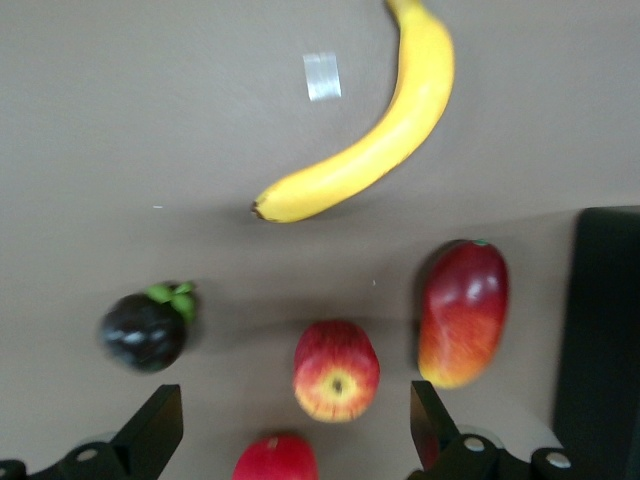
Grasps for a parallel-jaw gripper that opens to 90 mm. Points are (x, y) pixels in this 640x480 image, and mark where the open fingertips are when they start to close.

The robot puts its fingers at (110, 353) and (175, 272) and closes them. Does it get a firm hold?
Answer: Yes

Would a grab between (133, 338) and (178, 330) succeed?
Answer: No

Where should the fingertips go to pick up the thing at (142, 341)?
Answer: [[107, 291], [195, 355]]

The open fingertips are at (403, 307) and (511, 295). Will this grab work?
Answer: Yes

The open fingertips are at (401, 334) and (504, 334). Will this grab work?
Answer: Yes

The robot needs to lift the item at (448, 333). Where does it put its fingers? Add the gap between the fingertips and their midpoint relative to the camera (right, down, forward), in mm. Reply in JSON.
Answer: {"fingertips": [[402, 311], [511, 307]], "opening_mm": 89, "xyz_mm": [107, 52, 309]}

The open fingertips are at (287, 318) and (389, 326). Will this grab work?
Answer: No

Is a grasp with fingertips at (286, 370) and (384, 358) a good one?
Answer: Yes

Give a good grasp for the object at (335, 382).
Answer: [[281, 369], [389, 355]]

